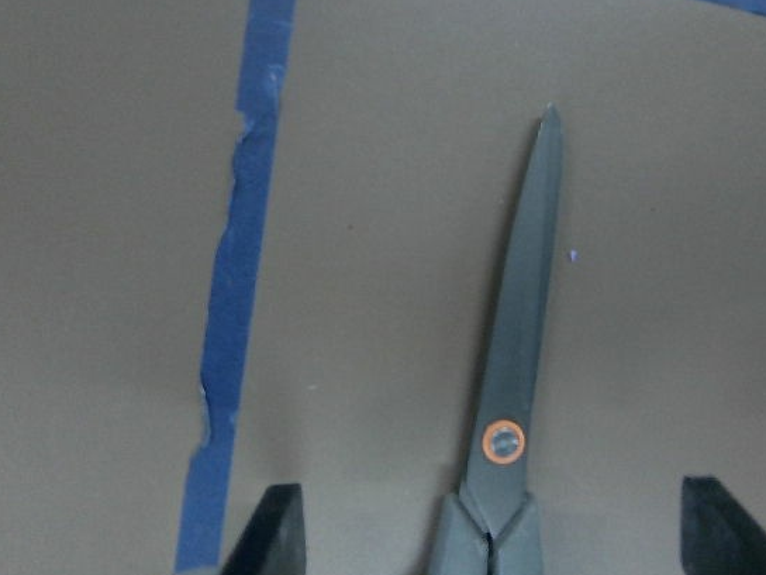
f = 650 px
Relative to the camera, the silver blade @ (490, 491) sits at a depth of 160 millimeters.
